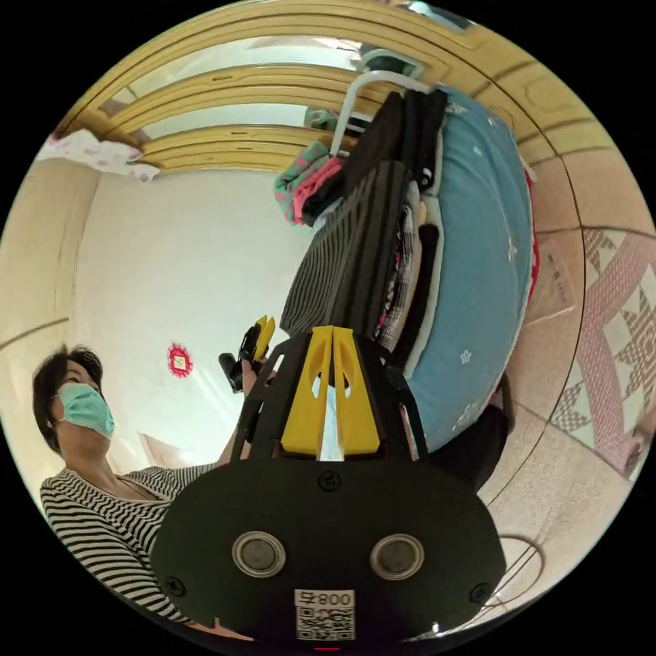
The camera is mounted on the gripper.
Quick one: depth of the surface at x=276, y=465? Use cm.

4.7 centimetres

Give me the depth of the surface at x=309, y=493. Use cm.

4.1 centimetres

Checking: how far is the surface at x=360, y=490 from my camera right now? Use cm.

4.1 centimetres

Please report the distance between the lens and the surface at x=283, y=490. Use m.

0.041 metres

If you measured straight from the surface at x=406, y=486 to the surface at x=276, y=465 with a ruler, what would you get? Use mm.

38 millimetres

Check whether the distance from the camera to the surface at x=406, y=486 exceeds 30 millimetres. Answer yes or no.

yes

